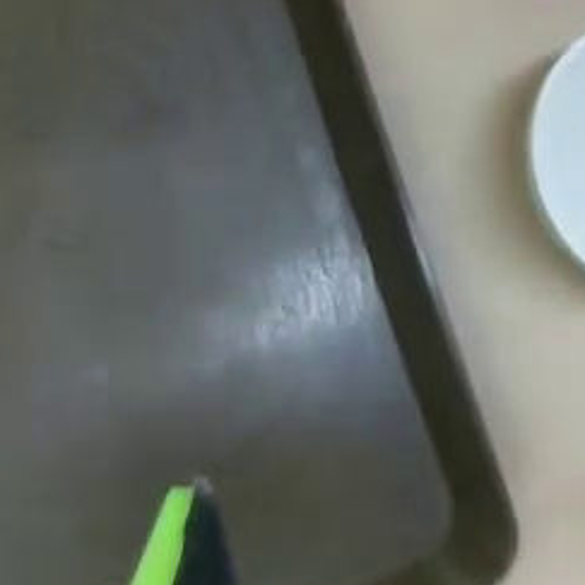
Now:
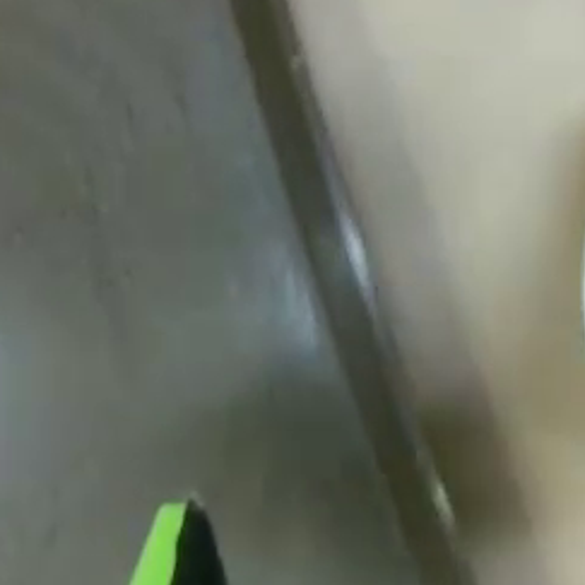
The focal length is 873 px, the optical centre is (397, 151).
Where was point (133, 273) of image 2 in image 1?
[184, 152]
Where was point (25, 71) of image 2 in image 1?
[108, 15]
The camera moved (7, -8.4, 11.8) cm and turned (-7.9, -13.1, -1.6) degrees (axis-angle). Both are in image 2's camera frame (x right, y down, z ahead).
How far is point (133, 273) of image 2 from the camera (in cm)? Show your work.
Match in image 1: (184, 152)
Lens distortion: too large to triangulate
Depth: about 23.8 cm
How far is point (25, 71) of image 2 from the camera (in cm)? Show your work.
Match in image 1: (108, 15)
Lens distortion: too large to triangulate
Depth: about 23.5 cm
